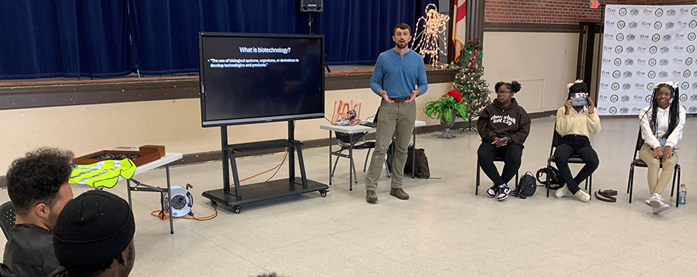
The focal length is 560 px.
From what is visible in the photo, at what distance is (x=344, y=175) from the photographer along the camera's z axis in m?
5.91

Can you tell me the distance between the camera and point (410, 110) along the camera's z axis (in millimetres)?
4832

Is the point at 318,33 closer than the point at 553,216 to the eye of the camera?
No

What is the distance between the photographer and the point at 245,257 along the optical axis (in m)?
3.58

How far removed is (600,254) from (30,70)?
5339 mm

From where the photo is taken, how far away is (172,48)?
6426mm

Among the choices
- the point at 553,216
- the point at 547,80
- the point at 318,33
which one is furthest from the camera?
the point at 547,80

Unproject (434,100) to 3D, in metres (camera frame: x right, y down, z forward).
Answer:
(1.35, -0.59, 8.80)

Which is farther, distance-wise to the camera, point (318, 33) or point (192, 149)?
point (318, 33)

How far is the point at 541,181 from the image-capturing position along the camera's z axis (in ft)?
18.3

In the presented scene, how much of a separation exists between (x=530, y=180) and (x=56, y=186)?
396 cm

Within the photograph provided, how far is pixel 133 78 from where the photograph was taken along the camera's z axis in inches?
245

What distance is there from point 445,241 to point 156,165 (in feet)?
6.63

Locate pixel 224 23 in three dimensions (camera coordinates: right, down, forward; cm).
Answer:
(-151, -140, 682)

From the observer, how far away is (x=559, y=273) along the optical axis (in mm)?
3303

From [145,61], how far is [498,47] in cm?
596

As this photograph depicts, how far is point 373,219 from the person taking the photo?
4375 mm

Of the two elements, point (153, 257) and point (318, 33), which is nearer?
point (153, 257)

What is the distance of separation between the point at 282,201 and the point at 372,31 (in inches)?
169

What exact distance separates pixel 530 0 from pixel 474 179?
17.9ft

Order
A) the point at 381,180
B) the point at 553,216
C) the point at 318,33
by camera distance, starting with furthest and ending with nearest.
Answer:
1. the point at 318,33
2. the point at 381,180
3. the point at 553,216

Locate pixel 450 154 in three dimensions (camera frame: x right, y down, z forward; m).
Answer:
(1.28, 0.20, 7.05)

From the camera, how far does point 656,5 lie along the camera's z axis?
10453mm
